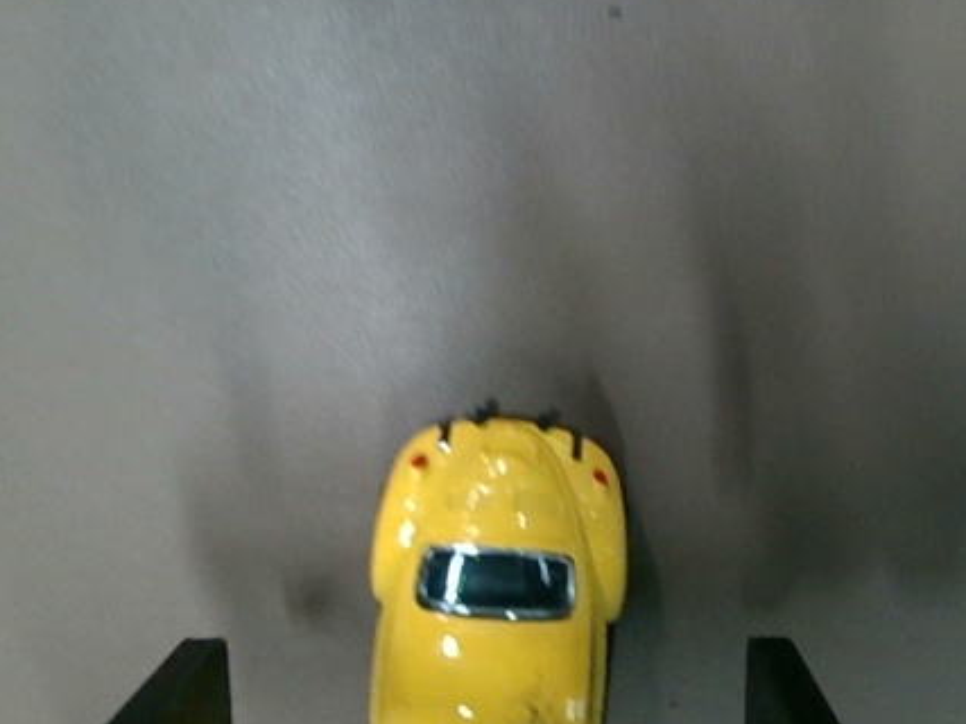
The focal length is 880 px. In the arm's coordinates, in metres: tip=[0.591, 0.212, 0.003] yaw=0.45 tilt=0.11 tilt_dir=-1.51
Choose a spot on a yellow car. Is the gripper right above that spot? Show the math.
Yellow car: pixel (501, 559)
Where the gripper would land: (490, 653)
Error right in the picture ≈ 0.005 m
Error up in the picture ≈ 0.031 m
Picture right, in the arm's axes = (cos(yaw), sin(yaw)) = (cos(0.45), sin(0.45)) = (0.900, 0.435)
Picture up, in the arm's axes = (-sin(yaw), cos(yaw)) = (-0.435, 0.900)
Move = error right * picture right + error up * picture up = 0.005 * (0.900, 0.435) + 0.031 * (-0.435, 0.900) = (-0.009, 0.030) m
Target = tip + move = (0.591, 0.212) + (-0.009, 0.030) = (0.582, 0.242) m
Length of the move = sqrt((-0.009)^2 + 0.030^2) = 0.031 m
Lined up (within 0.02 m)? 0.031 >= 0.02, so no
